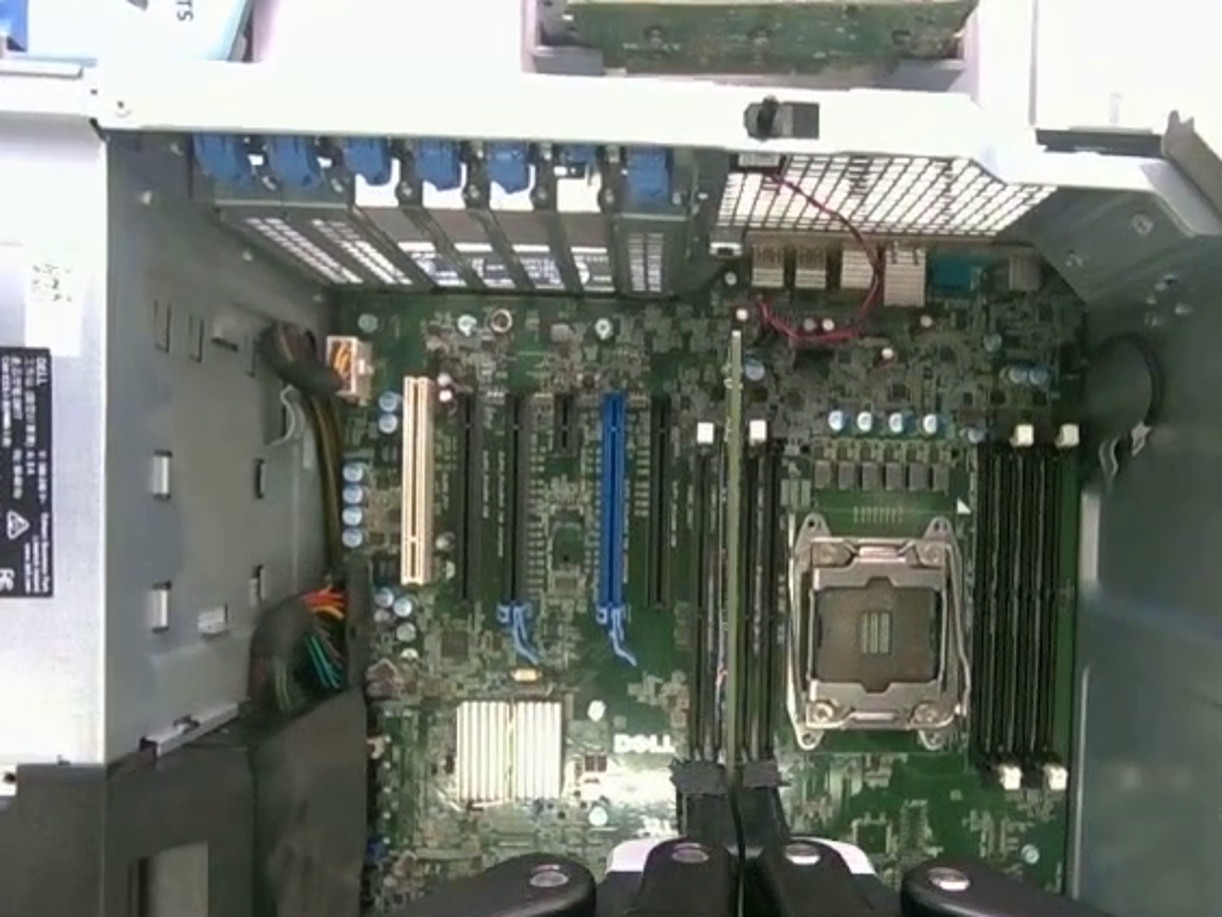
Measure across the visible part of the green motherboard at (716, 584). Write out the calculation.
Real size ≈ 30.2 cm
Edge pixels: (375, 596), (1070, 573)
Apparent size = √((1070 − 375)² + (596 − 573)²) = 695 px
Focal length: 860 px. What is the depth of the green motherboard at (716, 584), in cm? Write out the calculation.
Distance from the camera = focal length × real size / apparent size = 860 × 30.2 / 695 = 37.4 cm
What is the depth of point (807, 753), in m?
0.376
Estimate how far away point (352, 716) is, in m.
0.330
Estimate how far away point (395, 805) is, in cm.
36.8
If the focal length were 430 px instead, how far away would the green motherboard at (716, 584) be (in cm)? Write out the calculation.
Distance from the camera = focal length × real size / apparent size = 430 × 30.2 / 695 = 18.7 cm
